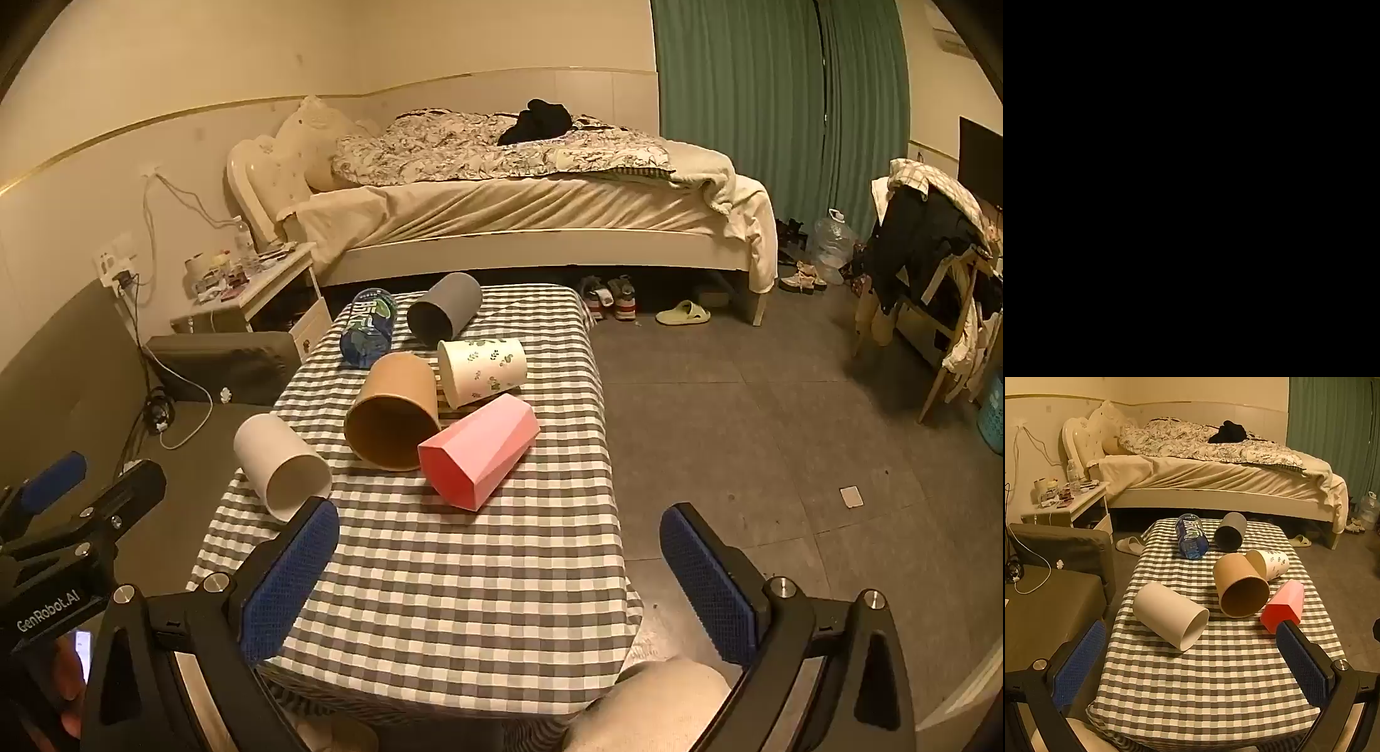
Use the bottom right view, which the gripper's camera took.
To grasp the grey cup at (1229, 530), what opening width is needed?
6.7 centimetres.
Can u tell how long the white cup at (1170, 616) is
12.0 centimetres.
Any idea how wide the white cup at (1170, 616) is?
6.8 centimetres.
